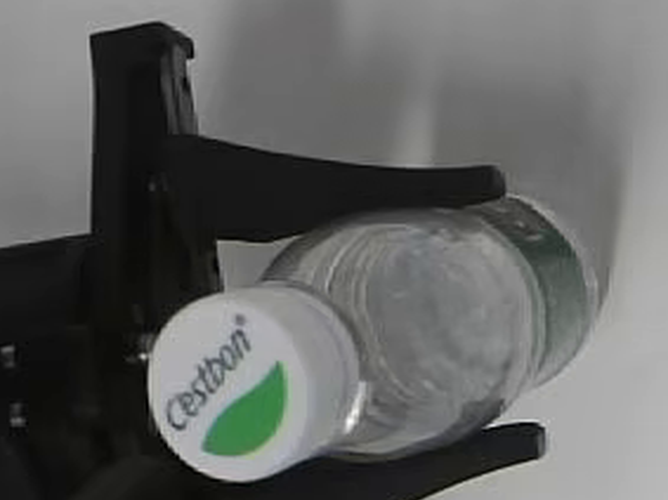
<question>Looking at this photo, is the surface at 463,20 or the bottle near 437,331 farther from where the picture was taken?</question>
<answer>The surface at 463,20</answer>
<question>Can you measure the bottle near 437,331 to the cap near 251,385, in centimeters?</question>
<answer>5.9cm</answer>
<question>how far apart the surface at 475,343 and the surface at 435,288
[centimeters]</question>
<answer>1.6cm</answer>
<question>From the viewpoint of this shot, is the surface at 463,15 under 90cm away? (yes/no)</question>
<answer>Yes</answer>
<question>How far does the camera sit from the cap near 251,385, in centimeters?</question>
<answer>19.4cm</answer>
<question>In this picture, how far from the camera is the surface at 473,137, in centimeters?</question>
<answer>36.0cm</answer>
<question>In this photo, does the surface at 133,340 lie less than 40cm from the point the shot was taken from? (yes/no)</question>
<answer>Yes</answer>
